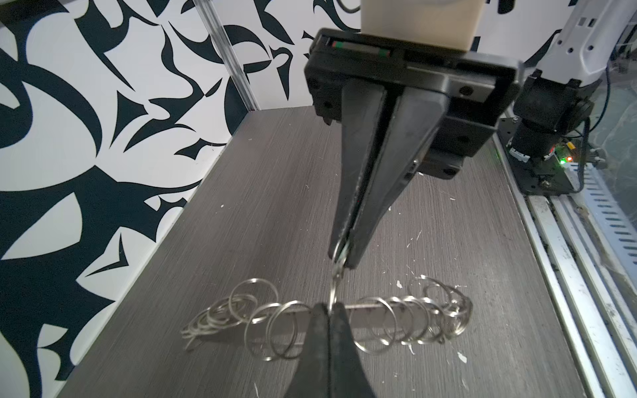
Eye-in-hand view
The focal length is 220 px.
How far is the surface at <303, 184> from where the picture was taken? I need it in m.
0.520 meters
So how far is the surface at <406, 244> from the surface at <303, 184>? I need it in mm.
257 millimeters
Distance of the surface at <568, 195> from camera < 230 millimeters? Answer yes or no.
no
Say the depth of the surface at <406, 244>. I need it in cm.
38.0 centimeters
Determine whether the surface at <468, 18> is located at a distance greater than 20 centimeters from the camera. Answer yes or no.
no
